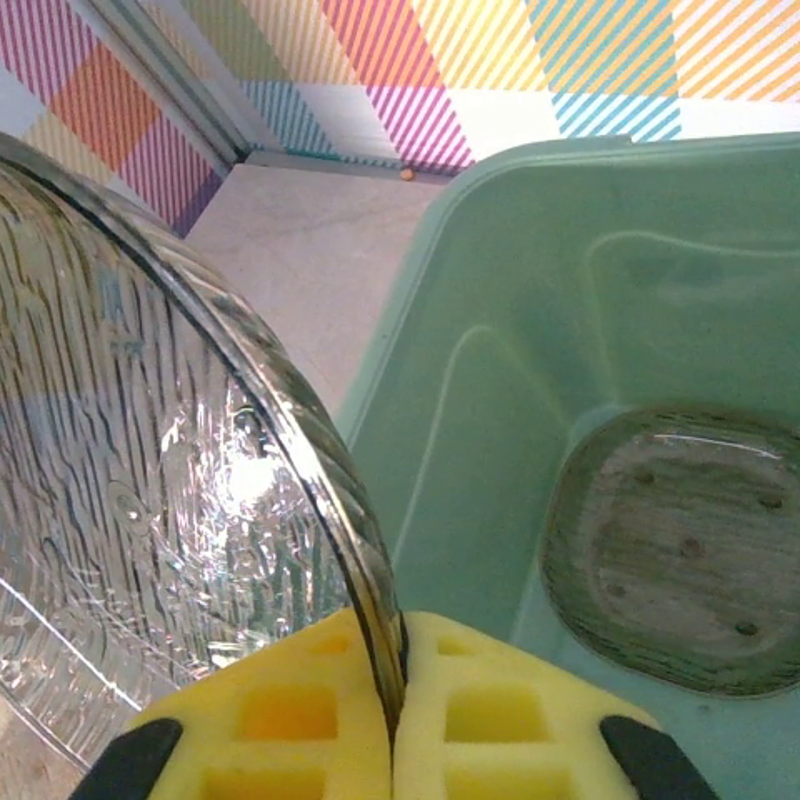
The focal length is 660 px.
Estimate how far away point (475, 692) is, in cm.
7.0
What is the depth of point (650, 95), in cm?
40.0
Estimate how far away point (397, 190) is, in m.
0.585
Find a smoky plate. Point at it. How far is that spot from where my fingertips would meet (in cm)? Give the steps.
Where the fingertips would meet: pixel (389, 649), depth ≈ 9.3 cm
Smoky plate: pixel (704, 540), depth ≈ 34.2 cm
Ahead = object depth - fingertip depth = 34.2 - 9.3 = 24.9 cm
Right of the fingertips ≈ 17.0 cm
Down from the fingertips ≈ 3.8 cm
Total distance = sqrt(ahead^2 + right^2 + down^2) = sqrt(24.9^2 + 17.0^2 + 3.8^2) = 30.4 cm
